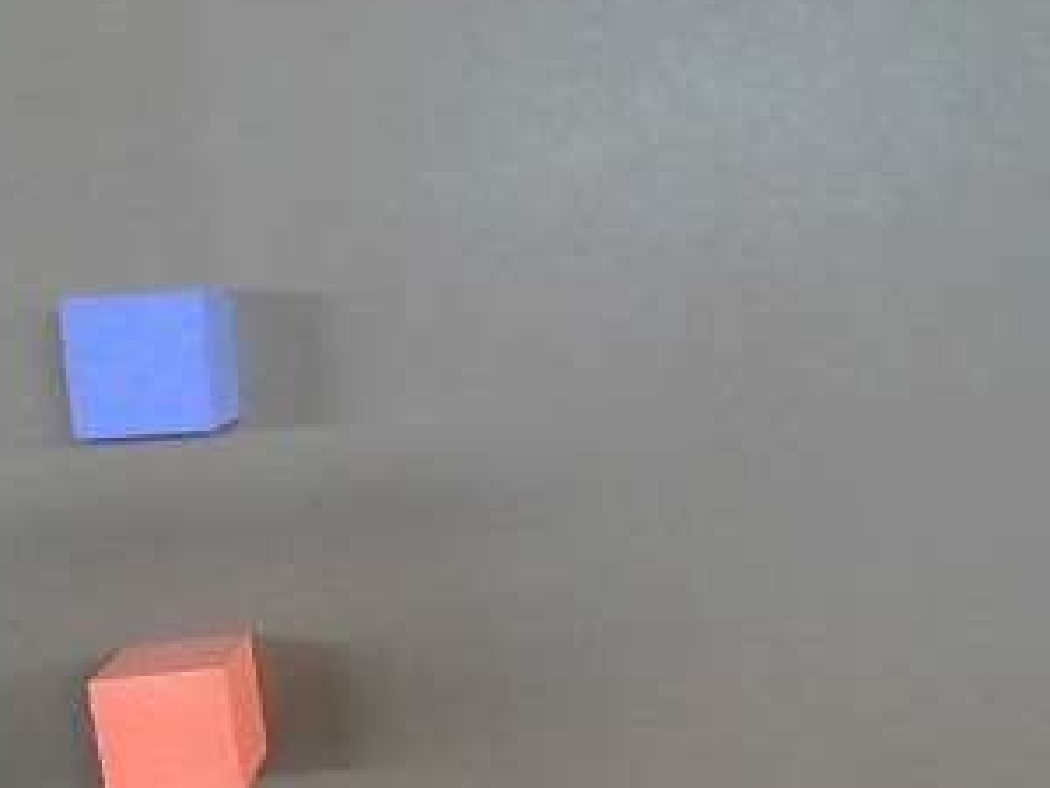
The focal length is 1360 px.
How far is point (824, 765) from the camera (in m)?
0.669
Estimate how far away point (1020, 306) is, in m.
0.630
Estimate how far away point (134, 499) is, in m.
0.645
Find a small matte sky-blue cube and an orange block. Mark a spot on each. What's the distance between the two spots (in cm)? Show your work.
Small matte sky-blue cube: pixel (148, 351), depth ~ 57.3 cm
Orange block: pixel (173, 702), depth ~ 60.0 cm
Offset in the image plane ~ 15.2 cm
Depth offset = 60.0 - 57.3 = 2.7 cm
Straight-line distance = sqrt(offset in the image plane**2 + depth offset**2) = sqrt(15.2**2 + 2.7**2) = 15.4 cm
